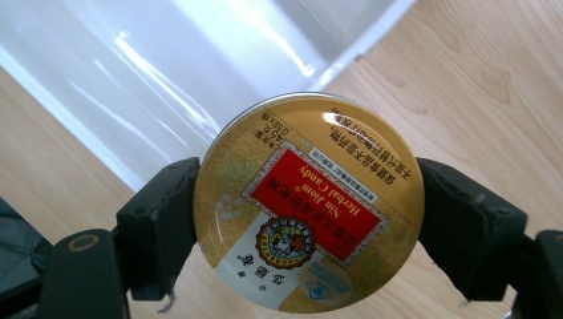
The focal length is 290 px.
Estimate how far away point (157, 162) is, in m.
0.27
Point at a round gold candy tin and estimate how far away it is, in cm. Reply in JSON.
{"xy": [310, 200], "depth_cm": 7.5}
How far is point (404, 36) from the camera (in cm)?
25.8
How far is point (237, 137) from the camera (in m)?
0.07
